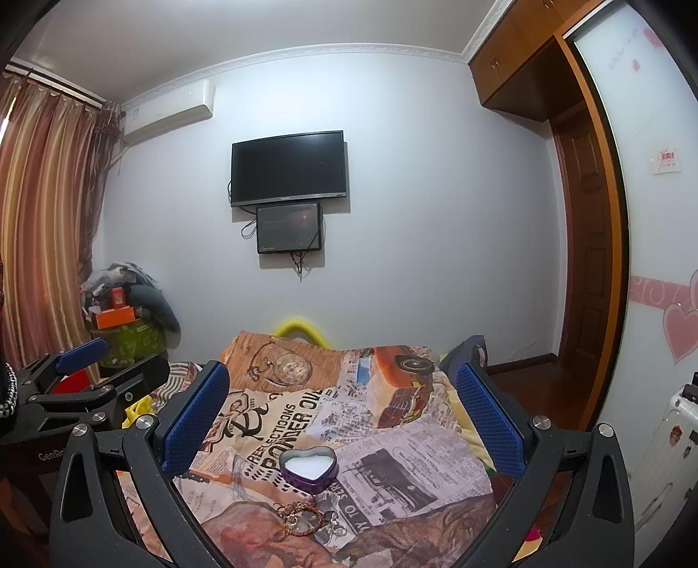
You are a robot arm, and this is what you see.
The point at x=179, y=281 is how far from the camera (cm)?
165.2
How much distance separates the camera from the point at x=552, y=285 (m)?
1.639
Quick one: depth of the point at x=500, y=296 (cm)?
165.6
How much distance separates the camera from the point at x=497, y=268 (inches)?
64.1
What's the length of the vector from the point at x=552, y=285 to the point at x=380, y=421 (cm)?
194.0
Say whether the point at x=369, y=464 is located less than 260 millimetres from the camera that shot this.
No.
